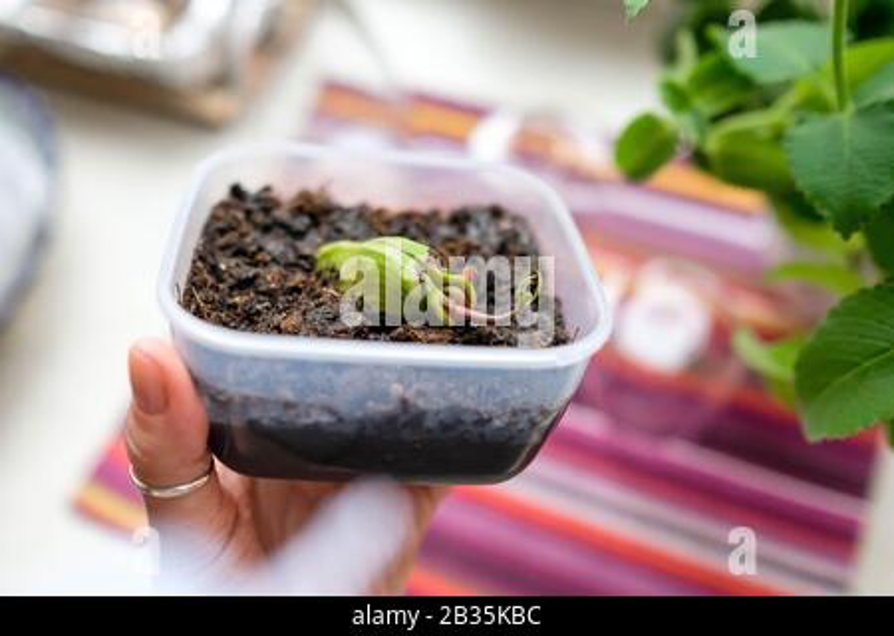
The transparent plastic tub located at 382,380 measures 11.1 cm across.
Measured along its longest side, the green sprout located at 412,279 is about 5.7 cm.
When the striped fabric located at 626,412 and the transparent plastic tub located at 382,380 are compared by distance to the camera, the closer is the transparent plastic tub.
